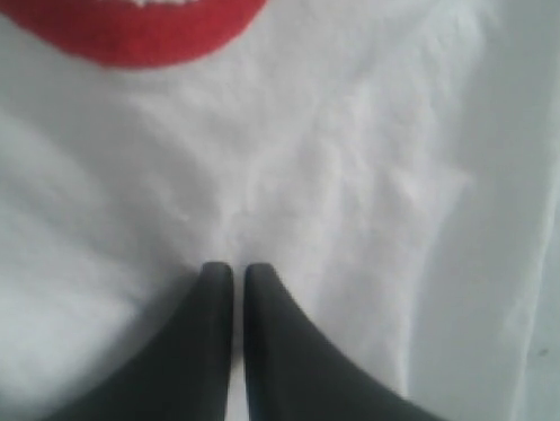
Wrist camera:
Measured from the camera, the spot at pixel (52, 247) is 10.3 cm away.
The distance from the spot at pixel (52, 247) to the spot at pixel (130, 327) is 2.4 cm.
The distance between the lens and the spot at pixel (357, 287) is 15.7 cm.
